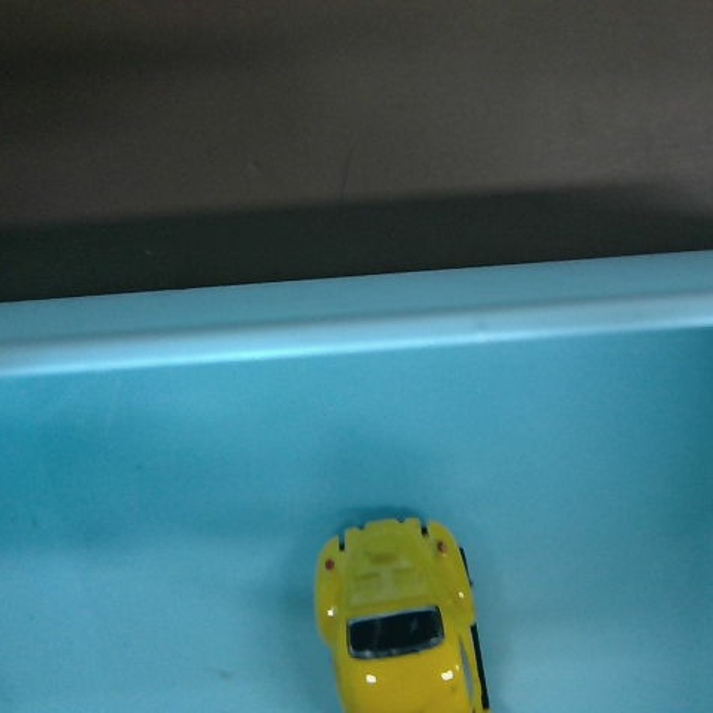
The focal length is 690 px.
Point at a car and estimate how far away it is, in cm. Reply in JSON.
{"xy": [394, 608], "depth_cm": 19.1}
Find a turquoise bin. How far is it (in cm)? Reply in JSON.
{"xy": [629, 430], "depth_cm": 22.7}
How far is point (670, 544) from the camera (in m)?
0.24
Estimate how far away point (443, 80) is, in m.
0.20
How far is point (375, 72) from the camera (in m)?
0.20
